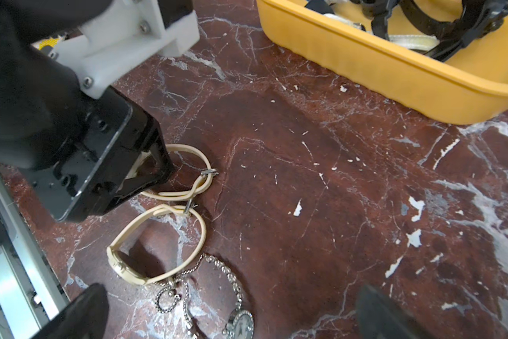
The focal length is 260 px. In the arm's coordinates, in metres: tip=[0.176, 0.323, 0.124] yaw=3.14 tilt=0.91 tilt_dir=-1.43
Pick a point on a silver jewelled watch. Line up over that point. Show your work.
Silver jewelled watch: pixel (239, 326)
Spot straight below the gripper: (260, 286)
Gap right in the image ≈ -0.015 m
Gap up in the image ≈ -0.024 m
Image right, in the arm's axes = (cos(yaw), sin(yaw)) = (cos(3.14), sin(3.14)) = (-1.000, 0.002)
Image up, in the arm's axes = (-sin(yaw), cos(yaw)) = (-0.002, -1.000)
Move = gap right * image right + gap up * image up = -0.015 * (-1.000, 0.002) + (-0.024) * (-0.002, -1.000) = (0.015, 0.024) m
New position = tip + move = (0.176, 0.323) + (0.015, 0.024) = (0.191, 0.347) m
Length of the move = sqrt(0.015^2 + 0.024^2) = 0.028 m
Lined up already (within 0.02 m)? 0.028 >= 0.02, so no
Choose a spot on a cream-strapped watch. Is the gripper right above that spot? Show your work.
Cream-strapped watch: pixel (120, 266)
Spot straight below the gripper: (260, 286)
Gap right in the image ≈ -0.097 m
Gap up in the image ≈ 0.012 m
Image right, in the arm's axes = (cos(yaw), sin(yaw)) = (cos(3.14), sin(3.14)) = (-1.000, 0.002)
Image up, in the arm's axes = (-sin(yaw), cos(yaw)) = (-0.002, -1.000)
Move = gap right * image right + gap up * image up = -0.097 * (-1.000, 0.002) + 0.012 * (-0.002, -1.000) = (0.097, -0.012) m
New position = tip + move = (0.176, 0.323) + (0.097, -0.012) = (0.273, 0.311) m
Length of the move = sqrt(0.097^2 + (-0.012)^2) = 0.098 m
Lined up (within 0.02 m)? 0.098 >= 0.02, so no
